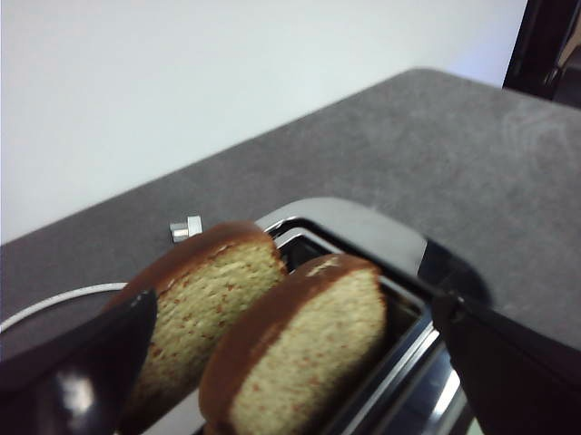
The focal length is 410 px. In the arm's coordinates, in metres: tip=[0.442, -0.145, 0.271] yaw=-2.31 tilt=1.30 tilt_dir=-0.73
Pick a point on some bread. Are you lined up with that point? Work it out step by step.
Bread: pixel (291, 353)
Spot straight below the gripper: (303, 413)
Gap right in the image ≈ -0.004 m
Gap up in the image ≈ 0.011 m
Image right, in the arm's axes = (cos(yaw), sin(yaw)) = (cos(-2.31), sin(-2.31)) = (-0.674, -0.739)
Image up, in the arm's axes = (-sin(yaw), cos(yaw)) = (0.739, -0.674)
Move = gap right * image right + gap up * image up = -0.004 * (-0.674, -0.739) + 0.011 * (0.739, -0.674) = (0.011, -0.004) m
New position = tip + move = (0.442, -0.145) + (0.011, -0.004) = (0.453, -0.149) m
Distance to move = sqrt(0.011^2 + (-0.004)^2) = 0.012 m
Lined up (within 0.02 m)? 0.012 < 0.02, so yes
